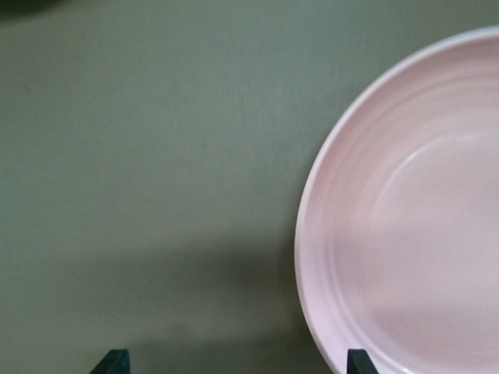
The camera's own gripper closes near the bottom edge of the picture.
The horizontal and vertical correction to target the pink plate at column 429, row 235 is 97 mm right and 51 mm up.
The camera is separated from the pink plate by 190 mm.
